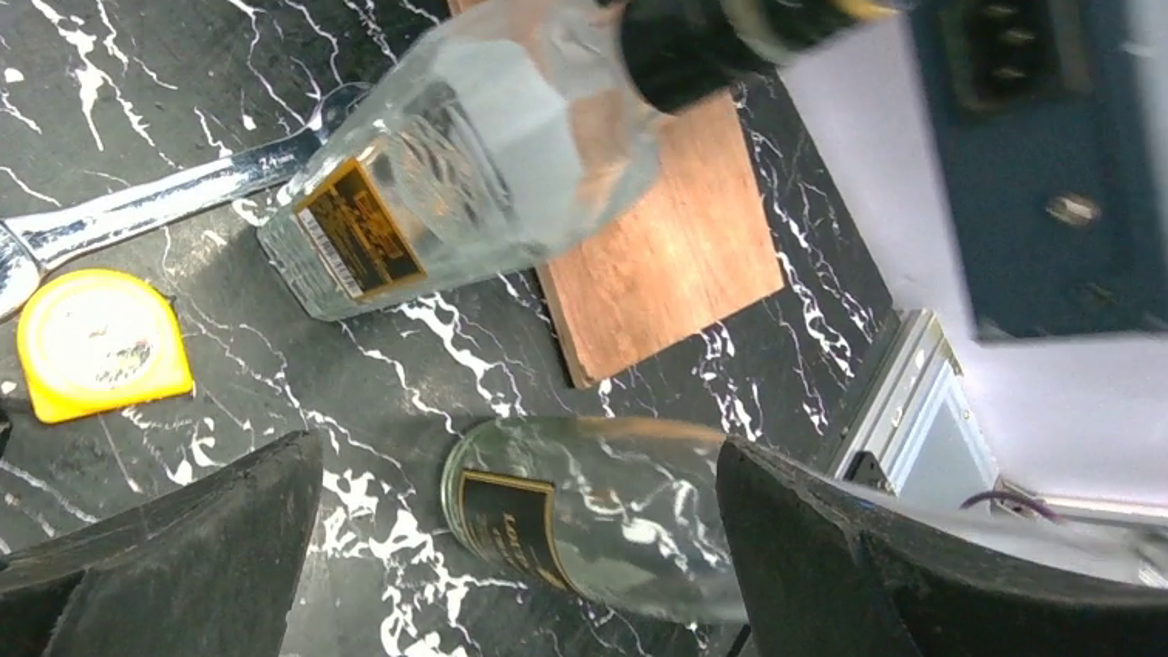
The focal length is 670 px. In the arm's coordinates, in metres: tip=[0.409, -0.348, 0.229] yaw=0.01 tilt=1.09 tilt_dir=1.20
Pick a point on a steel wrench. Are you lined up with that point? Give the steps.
Steel wrench: at (17, 248)
Going straight down, the gripper lands at: (271, 437)
Offset right in the image ~ -0.102 m
Offset up in the image ~ 0.075 m
Image right, in the arm's axes = (cos(yaw), sin(yaw)) = (cos(0.01), sin(0.01)) = (1.000, 0.010)
Image up, in the arm's axes = (-sin(yaw), cos(yaw)) = (-0.010, 1.000)
Move = offset right * image right + offset up * image up = -0.102 * (1.000, 0.010) + 0.075 * (-0.010, 1.000) = (-0.103, 0.074) m
Target = tip + move = (0.409, -0.348) + (-0.103, 0.074) = (0.306, -0.274) m
Length of the move = sqrt((-0.103)**2 + 0.074**2) = 0.127 m
Lined up (within 0.02 m)? 0.127 >= 0.02, so no
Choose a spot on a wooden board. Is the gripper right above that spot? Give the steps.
Wooden board: at (660, 275)
Going straight down, the gripper lands at: (271, 437)
Offset right in the image ~ 0.247 m
Offset up in the image ~ 0.108 m
Image right, in the arm's axes = (cos(yaw), sin(yaw)) = (cos(0.01), sin(0.01)) = (1.000, 0.010)
Image up, in the arm's axes = (-sin(yaw), cos(yaw)) = (-0.010, 1.000)
Move = offset right * image right + offset up * image up = 0.247 * (1.000, 0.010) + 0.108 * (-0.010, 1.000) = (0.246, 0.110) m
Target = tip + move = (0.409, -0.348) + (0.246, 0.110) = (0.655, -0.238) m
Length of the move = sqrt(0.246**2 + 0.110**2) = 0.269 m
Lined up (within 0.02 m)? 0.269 >= 0.02, so no
